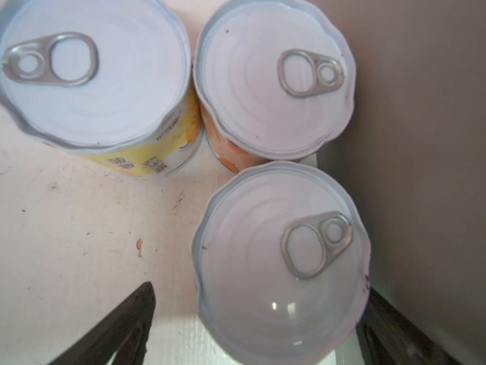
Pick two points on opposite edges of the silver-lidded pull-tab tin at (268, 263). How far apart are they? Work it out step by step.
Actual size ≈ 7.0 cm
Opposite edges: (193, 263), (369, 263)
Size in pixels = 369 - 193 = 176 px
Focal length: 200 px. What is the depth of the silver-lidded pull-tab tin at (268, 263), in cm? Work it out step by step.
Distance = focal length · actual size / size in pixels = 200 · 7.0 / 176 = 8.0 cm
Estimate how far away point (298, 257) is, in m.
0.078
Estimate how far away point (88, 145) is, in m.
0.078
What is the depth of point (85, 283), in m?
0.123
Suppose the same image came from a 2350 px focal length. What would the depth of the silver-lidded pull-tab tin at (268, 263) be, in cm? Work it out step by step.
Distance = focal length · actual size / size in pixels = 2350 · 7.0 / 176 = 93.5 cm
